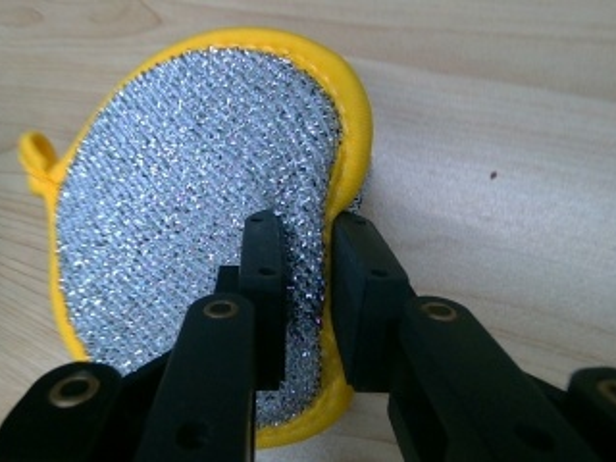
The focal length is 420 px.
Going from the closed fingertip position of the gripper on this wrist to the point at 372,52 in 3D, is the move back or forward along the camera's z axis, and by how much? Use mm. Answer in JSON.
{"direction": "forward", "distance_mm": 36}

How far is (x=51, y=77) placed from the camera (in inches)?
6.96

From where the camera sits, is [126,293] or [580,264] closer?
[126,293]

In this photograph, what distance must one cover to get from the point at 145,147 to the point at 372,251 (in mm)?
65

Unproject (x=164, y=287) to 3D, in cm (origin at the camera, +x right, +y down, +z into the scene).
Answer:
(-3.4, 1.4, 9.7)

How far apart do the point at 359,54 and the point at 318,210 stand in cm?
8.2

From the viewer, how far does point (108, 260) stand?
0.104 m

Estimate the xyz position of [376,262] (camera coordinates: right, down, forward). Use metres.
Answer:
(0.013, 0.006, 0.080)

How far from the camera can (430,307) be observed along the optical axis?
74mm

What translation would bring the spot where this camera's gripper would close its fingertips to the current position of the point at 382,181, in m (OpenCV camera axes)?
(0.025, -0.022, 0.026)

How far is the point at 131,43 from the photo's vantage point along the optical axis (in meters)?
0.172

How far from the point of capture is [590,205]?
4.94 inches

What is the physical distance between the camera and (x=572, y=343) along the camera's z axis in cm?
11.8

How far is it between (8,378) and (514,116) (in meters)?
0.200

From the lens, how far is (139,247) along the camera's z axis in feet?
0.332

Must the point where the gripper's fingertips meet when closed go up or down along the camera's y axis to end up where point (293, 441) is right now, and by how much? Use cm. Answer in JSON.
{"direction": "down", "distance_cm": 4.2}

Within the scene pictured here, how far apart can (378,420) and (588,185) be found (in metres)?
0.091

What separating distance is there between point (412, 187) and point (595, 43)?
0.070 meters

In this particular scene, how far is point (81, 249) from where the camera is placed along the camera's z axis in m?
0.107

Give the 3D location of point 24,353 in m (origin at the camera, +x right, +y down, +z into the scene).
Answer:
(-0.108, 0.047, 0.150)

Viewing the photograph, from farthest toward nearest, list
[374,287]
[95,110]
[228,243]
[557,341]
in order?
[95,110]
[557,341]
[228,243]
[374,287]

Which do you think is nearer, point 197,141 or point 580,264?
point 197,141

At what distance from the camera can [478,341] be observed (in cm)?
6.6

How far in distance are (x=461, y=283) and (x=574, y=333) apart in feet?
0.100

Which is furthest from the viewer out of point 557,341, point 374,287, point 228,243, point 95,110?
point 95,110

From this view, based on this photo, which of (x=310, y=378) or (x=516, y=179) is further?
(x=516, y=179)

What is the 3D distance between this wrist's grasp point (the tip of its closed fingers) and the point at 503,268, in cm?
5.9
